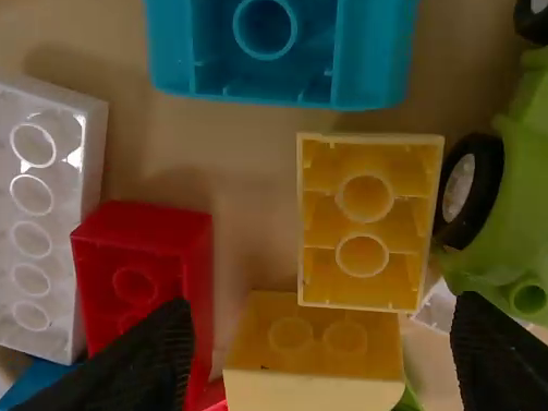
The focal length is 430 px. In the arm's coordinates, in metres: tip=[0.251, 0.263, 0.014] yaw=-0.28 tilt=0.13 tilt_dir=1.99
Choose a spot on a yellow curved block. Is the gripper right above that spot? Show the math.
Yellow curved block: at (315, 362)
Going straight down, the gripper lands at: (329, 275)
Gap right in the picture: about -0.004 m
Gap up in the picture: about -0.027 m
Picture right, in the arm's axes = (cos(yaw), sin(yaw)) = (cos(-0.28), sin(-0.28)) = (0.961, -0.276)
Picture up, in the arm's axes = (-sin(yaw), cos(yaw)) = (0.276, 0.961)
Move = gap right * picture right + gap up * picture up = -0.004 * (0.961, -0.276) + (-0.027) * (0.276, 0.961) = (-0.011, -0.025) m
Goal = tip + move = (0.251, 0.263) + (-0.011, -0.025) = (0.240, 0.238) m
Distance to move = sqrt((-0.011)^2 + (-0.025)^2) = 0.027 m
Lined up (within 0.02 m)? 0.027 >= 0.02, so no
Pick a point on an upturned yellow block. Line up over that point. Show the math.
Upturned yellow block: at (362, 224)
Going straight down, the gripper lands at: (329, 275)
Gap right in the picture: about 0.008 m
Gap up in the picture: about 0.014 m
Picture right, in the arm's axes = (cos(yaw), sin(yaw)) = (cos(-0.28), sin(-0.28)) = (0.961, -0.276)
Picture up, in the arm's axes = (-sin(yaw), cos(yaw)) = (0.276, 0.961)
Move = gap right * picture right + gap up * picture up = 0.008 * (0.961, -0.276) + 0.014 * (0.276, 0.961) = (0.012, 0.011) m
Goal = tip + move = (0.251, 0.263) + (0.012, 0.011) = (0.263, 0.274) m
Distance to move = sqrt(0.012^2 + 0.011^2) = 0.016 m
Lined up already (within 0.02 m)? 0.016 < 0.02, so yes
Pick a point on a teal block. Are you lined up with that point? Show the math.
Teal block: at (281, 21)
Going straight down, the gripper lands at: (329, 275)
Gap right in the picture: about -0.009 m
Gap up in the picture: about 0.062 m
Picture right, in the arm's axes = (cos(yaw), sin(yaw)) = (cos(-0.28), sin(-0.28)) = (0.961, -0.276)
Picture up, in the arm's axes = (-sin(yaw), cos(yaw)) = (0.276, 0.961)
Move = gap right * picture right + gap up * picture up = -0.009 * (0.961, -0.276) + 0.062 * (0.276, 0.961) = (0.008, 0.062) m
Goal = tip + move = (0.251, 0.263) + (0.008, 0.062) = (0.259, 0.325) m
Distance to move = sqrt(0.008^2 + 0.062^2) = 0.063 m
Lined up (within 0.02 m)? 0.063 >= 0.02, so no
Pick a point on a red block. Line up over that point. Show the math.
Red block: at (144, 275)
Going straight down, the gripper lands at: (329, 275)
Gap right in the picture: about -0.050 m
Gap up in the picture: about -0.003 m
Picture right, in the arm's axes = (cos(yaw), sin(yaw)) = (cos(-0.28), sin(-0.28)) = (0.961, -0.276)
Picture up, in the arm's axes = (-sin(yaw), cos(yaw)) = (0.276, 0.961)
Move = gap right * picture right + gap up * picture up = -0.050 * (0.961, -0.276) + (-0.003) * (0.276, 0.961) = (-0.049, 0.011) m
Goal = tip + move = (0.251, 0.263) + (-0.049, 0.011) = (0.202, 0.274) m
Distance to move = sqrt((-0.049)^2 + 0.011^2) = 0.050 m
Lined up already (within 0.02 m)? 0.050 >= 0.02, so no
